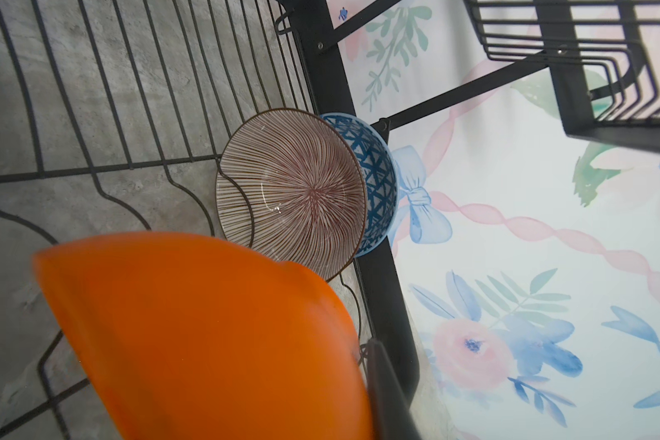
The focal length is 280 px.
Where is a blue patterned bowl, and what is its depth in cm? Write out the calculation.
Location: (367, 144)
Endpoints: (351, 115), (382, 239)
Size in the image = √((382 − 351)² + (239 − 115)²) = 128 px
Actual size ≈ 9.6 cm
Depth = focal length × actual size / size in the image = 280 × 9.6 / 128 = 21.0 cm
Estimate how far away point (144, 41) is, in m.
0.194
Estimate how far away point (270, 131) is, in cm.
19.9
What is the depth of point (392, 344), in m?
0.318
